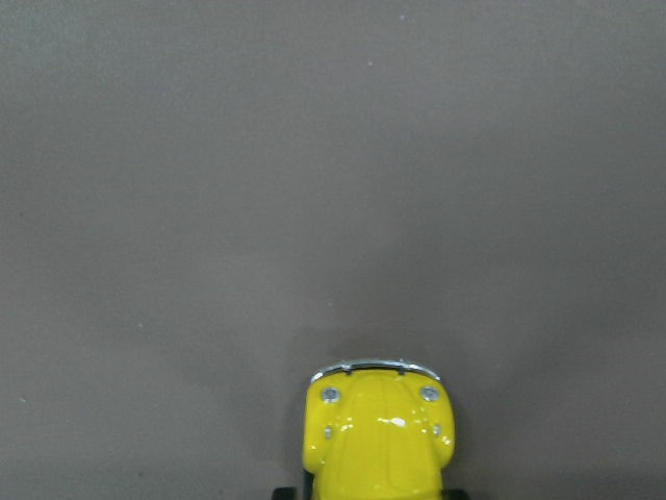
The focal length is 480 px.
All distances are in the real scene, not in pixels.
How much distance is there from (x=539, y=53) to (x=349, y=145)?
0.076 meters

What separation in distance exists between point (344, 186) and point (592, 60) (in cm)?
10.1

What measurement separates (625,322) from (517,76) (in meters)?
0.098

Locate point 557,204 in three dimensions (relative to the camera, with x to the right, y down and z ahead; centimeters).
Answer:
(8.1, -1.7, 17.4)

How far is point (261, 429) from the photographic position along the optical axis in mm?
170

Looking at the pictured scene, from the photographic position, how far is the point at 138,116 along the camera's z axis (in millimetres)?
165

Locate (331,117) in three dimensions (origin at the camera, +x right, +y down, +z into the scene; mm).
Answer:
(-1, -47, 168)

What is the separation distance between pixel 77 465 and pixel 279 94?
146mm

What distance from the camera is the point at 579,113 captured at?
17.4cm

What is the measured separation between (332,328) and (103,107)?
109mm

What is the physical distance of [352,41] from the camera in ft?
0.552

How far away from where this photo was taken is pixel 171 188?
0.544 feet

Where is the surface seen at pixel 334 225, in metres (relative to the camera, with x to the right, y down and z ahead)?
(0.001, -0.009, 0.169)

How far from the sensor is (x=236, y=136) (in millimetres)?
167

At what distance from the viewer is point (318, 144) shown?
168 millimetres

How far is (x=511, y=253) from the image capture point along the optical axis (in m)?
0.173

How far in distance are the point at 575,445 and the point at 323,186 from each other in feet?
0.434

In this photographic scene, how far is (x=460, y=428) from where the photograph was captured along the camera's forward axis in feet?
0.572
